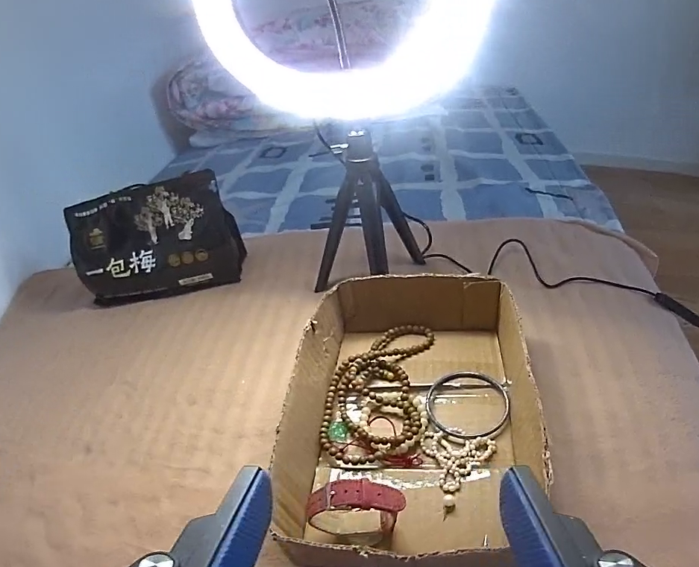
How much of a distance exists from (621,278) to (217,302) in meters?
0.49

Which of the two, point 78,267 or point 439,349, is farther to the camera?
point 78,267

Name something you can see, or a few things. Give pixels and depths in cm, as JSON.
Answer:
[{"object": "shallow cardboard box", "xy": [526, 386], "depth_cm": 31.4}, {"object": "tan blanket", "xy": [113, 383], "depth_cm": 46.1}]

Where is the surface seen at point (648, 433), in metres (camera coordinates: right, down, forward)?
(0.250, 0.118, 0.310)

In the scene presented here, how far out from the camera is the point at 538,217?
1.995ft

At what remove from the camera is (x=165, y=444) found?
0.38 meters

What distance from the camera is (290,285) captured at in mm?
556

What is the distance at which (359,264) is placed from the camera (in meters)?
0.57

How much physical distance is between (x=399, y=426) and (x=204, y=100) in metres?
1.06

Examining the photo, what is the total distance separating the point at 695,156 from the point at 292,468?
6.369 ft

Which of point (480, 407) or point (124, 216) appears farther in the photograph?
point (124, 216)

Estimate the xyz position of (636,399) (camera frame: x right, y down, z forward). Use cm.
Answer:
(25.4, 9.5, 34.0)

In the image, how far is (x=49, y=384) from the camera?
0.48 metres

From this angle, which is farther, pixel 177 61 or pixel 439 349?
pixel 177 61

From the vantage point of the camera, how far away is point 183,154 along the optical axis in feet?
4.02

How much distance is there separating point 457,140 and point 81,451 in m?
0.90

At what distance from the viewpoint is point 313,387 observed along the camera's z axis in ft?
1.21

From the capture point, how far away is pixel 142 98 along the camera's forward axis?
1.06 metres
